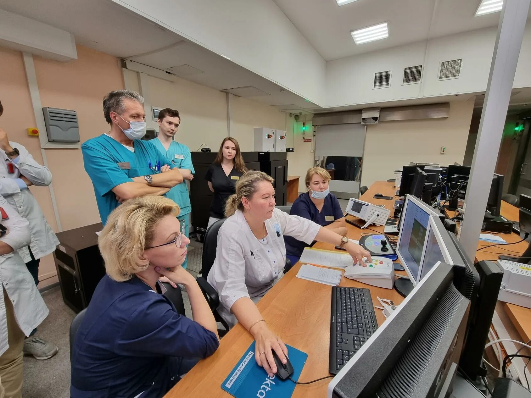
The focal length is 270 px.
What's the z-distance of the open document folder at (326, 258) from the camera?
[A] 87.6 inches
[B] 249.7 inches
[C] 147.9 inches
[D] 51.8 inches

D

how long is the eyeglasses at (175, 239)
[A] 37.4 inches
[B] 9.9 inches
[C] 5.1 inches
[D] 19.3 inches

C

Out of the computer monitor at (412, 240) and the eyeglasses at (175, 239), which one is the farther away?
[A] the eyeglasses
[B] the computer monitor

B

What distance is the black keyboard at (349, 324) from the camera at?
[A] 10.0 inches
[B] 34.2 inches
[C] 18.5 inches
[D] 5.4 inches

B

